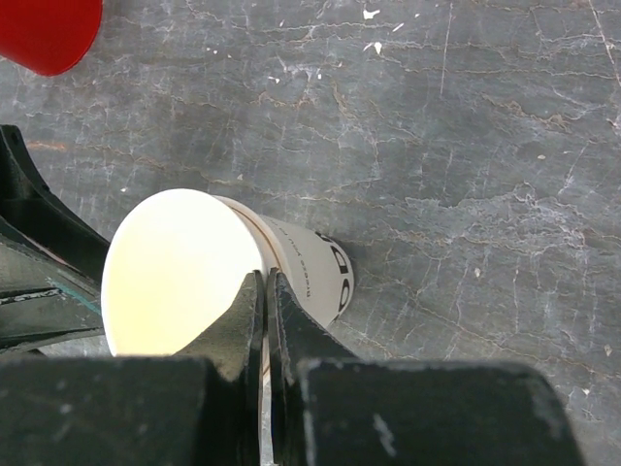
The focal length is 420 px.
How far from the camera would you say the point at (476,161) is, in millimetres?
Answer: 260 mm
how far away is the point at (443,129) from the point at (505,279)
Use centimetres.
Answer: 9.6 cm
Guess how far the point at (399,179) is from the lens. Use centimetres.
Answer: 27.2 cm
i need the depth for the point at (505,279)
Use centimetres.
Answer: 25.0 cm
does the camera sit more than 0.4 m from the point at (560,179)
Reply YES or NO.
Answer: NO
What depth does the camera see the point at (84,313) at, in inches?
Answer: 7.1 in
